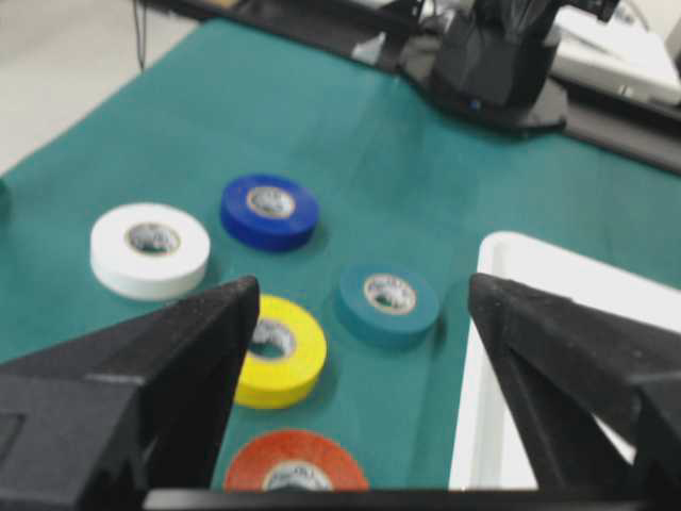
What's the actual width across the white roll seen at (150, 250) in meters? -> Side to side, the width of the white roll seen at (150, 250) is about 0.074 m.
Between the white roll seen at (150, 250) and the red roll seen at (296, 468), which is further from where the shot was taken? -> Of the pair the red roll seen at (296, 468) and the white roll seen at (150, 250), the one farther out is the white roll.
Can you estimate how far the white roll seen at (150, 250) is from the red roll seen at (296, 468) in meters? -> A string stretched from the red roll seen at (296, 468) to the white roll seen at (150, 250) would measure 0.198 m.
